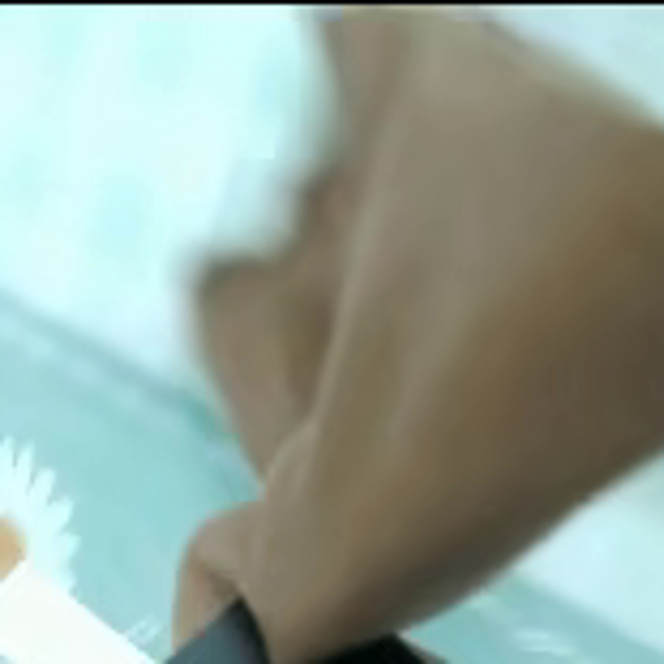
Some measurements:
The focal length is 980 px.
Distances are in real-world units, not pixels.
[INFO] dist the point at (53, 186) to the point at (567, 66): 0.286 m
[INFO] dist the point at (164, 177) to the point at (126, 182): 0.027 m
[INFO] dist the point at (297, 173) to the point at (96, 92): 0.141 m
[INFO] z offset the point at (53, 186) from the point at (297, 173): 0.095 m
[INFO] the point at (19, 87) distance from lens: 0.547 m
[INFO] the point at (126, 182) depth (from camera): 0.501 m
